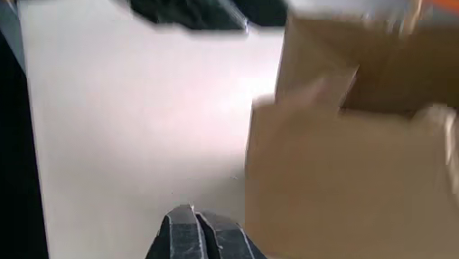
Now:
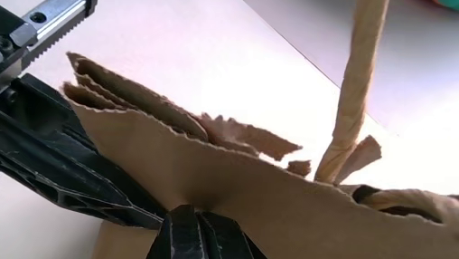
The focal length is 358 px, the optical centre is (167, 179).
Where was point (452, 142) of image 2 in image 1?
out of view
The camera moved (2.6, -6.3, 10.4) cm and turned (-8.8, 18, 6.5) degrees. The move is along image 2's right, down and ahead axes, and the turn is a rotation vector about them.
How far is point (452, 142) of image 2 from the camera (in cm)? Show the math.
Match in image 1: out of view, so can't triangulate
Depth ~ 22.0 cm
